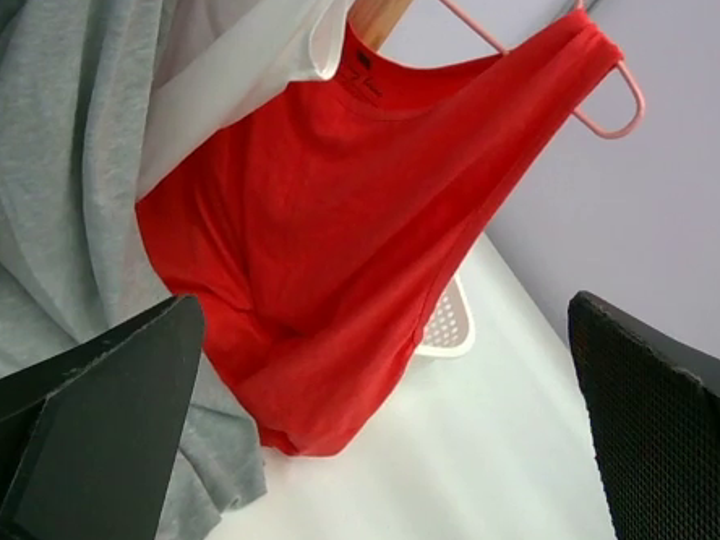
<question>distance camera the point at 711,390
Answer in m. Just the number.</question>
<answer>0.086</answer>
<question>What's the distance between the point at 646,162 and the point at 711,390? Answer in m. Just the number.</question>
<answer>0.914</answer>
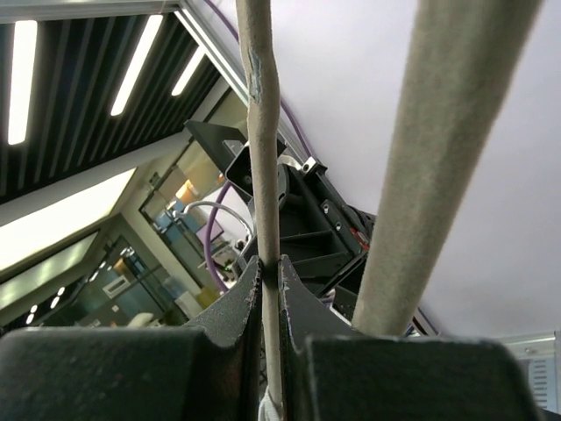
<question>distance camera the point at 154,176
Answer in m. Just the number.</question>
<answer>4.829</answer>
<question>What's the distance between the point at 44,123 and the point at 337,281? Answer in m. Just the number.</question>
<answer>2.883</answer>
